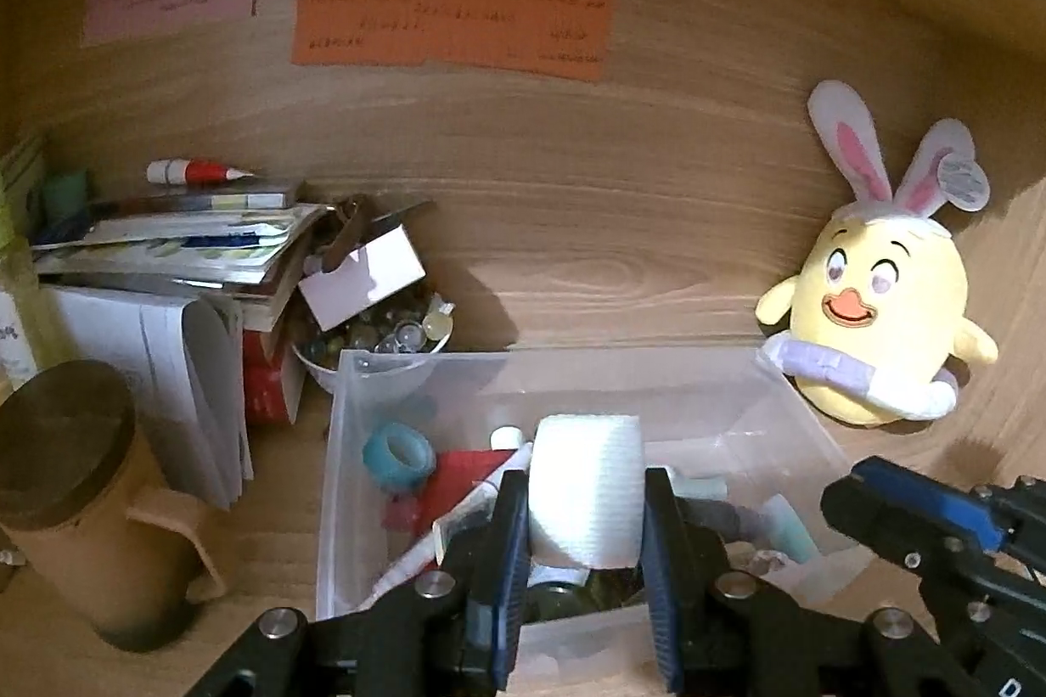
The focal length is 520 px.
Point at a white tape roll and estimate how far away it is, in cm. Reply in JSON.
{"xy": [585, 486], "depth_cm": 10.7}
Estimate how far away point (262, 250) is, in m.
0.213
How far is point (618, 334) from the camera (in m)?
0.449
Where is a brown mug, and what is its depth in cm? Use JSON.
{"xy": [165, 539], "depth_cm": 15.6}
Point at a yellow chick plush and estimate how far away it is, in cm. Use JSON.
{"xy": [877, 294], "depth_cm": 34.0}
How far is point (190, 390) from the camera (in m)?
0.187
